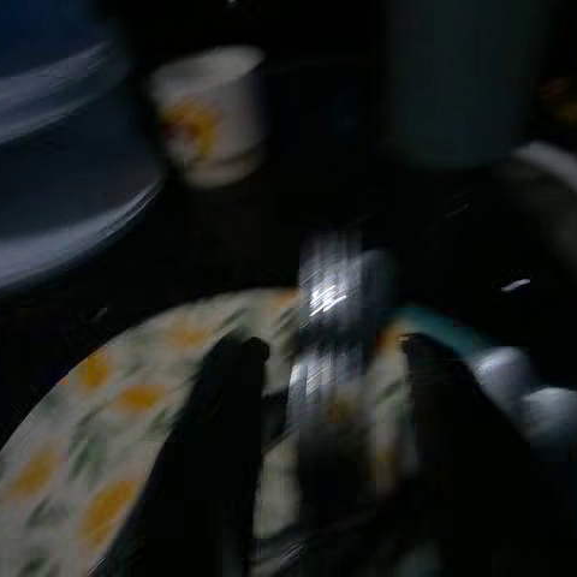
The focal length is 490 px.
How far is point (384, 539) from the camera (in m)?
0.15
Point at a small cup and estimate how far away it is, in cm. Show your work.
Position in the image: (204, 93)
Endpoints: (201, 53), (237, 179)
Size in the image = √((237 - 201)² + (179 - 53)²) = 131 px
Physical size ≈ 10.3 cm
Distance from the camera = focal length · physical size / size in the image = 490 · 10.3 / 131 = 38.5 cm
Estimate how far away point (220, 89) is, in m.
0.36
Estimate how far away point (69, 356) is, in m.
0.26
